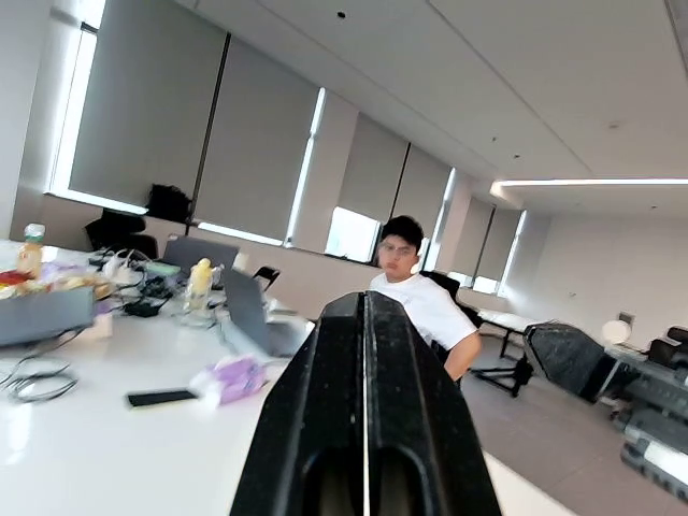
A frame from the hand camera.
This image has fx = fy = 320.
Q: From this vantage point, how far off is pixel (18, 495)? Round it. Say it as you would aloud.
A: Thirty-six centimetres
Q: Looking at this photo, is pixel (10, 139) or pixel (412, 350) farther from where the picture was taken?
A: Pixel (10, 139)
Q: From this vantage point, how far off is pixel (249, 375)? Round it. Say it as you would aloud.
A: Seventy centimetres
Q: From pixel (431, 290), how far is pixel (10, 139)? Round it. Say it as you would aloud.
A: Two hundred seventeen centimetres
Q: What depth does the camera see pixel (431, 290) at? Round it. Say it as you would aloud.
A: One hundred thirty-three centimetres
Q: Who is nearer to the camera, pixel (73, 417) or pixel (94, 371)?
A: Pixel (73, 417)
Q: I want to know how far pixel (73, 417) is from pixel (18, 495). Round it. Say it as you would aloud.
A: Seventeen centimetres
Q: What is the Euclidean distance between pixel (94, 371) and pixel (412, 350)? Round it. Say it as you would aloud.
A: Eighty-two centimetres
